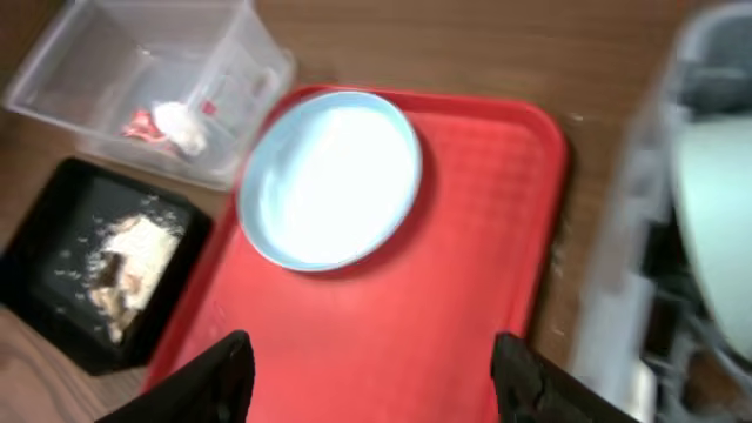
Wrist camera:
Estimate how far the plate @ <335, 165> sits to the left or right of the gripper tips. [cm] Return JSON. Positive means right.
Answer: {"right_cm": -3.9}
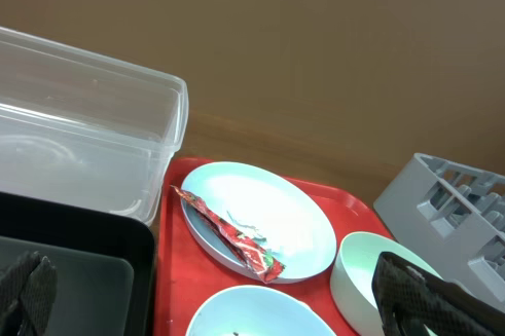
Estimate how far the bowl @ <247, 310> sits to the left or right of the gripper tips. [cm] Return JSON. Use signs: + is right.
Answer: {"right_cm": 2.5}
